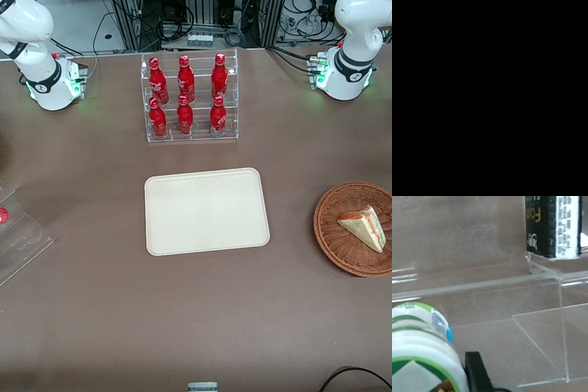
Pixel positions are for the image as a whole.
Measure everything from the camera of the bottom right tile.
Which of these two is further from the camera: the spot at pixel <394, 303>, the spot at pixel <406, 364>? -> the spot at pixel <394, 303>
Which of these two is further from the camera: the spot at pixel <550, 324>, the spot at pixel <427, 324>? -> the spot at pixel <550, 324>
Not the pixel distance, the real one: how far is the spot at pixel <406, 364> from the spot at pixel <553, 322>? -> 134mm
